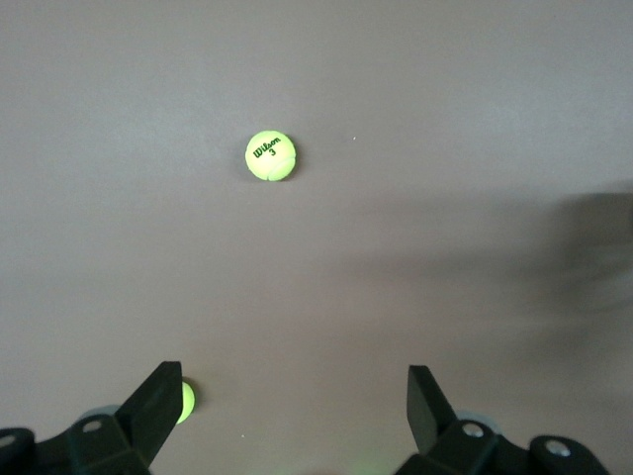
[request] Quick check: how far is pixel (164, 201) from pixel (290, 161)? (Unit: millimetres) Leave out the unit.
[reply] 208
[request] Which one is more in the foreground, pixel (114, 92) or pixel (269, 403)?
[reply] pixel (114, 92)
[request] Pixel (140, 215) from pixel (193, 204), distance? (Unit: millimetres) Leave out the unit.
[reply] 83
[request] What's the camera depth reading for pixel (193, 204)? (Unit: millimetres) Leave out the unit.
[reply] 580
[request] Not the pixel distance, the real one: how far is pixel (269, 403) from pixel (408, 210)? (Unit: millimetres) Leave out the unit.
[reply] 394
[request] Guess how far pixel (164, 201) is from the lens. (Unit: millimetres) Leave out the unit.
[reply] 579
